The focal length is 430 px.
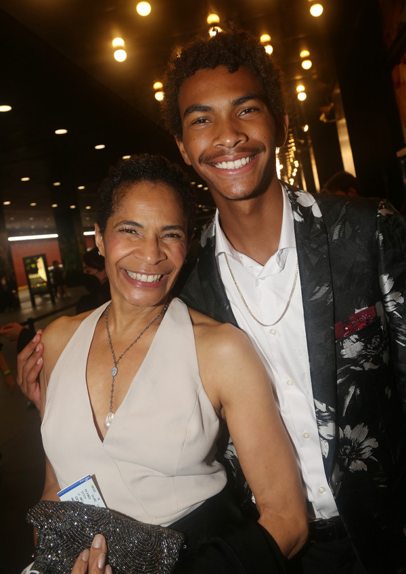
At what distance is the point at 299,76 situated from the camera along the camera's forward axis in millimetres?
9391

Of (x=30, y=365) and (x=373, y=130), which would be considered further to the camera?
(x=373, y=130)

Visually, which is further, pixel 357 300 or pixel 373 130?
pixel 373 130

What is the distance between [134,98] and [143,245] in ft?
21.4

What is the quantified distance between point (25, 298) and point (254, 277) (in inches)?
161

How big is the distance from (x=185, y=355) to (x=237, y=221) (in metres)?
0.53

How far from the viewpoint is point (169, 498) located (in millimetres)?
1262

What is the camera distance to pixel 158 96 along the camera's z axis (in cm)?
628

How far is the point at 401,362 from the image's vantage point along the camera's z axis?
1388 mm

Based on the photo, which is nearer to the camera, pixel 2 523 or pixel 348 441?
pixel 348 441

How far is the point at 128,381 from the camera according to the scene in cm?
144

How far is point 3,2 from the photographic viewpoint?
4.26 metres

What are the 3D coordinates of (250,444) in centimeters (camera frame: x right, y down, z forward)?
(13, 45, 123)

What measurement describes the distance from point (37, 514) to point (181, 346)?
2.08 ft

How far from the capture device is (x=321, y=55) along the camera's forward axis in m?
8.05

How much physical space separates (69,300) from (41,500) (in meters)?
4.57

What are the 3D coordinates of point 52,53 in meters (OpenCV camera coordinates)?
(-1.40, -2.17, 4.03)

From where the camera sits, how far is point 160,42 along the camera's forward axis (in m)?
5.91

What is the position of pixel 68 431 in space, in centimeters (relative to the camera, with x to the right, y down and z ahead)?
(-43, 46, 137)

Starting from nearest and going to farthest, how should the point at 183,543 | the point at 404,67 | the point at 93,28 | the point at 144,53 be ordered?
the point at 183,543, the point at 404,67, the point at 93,28, the point at 144,53

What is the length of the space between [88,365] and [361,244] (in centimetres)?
100

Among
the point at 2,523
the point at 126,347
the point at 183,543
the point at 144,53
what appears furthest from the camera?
the point at 144,53

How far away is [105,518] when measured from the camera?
3.97ft
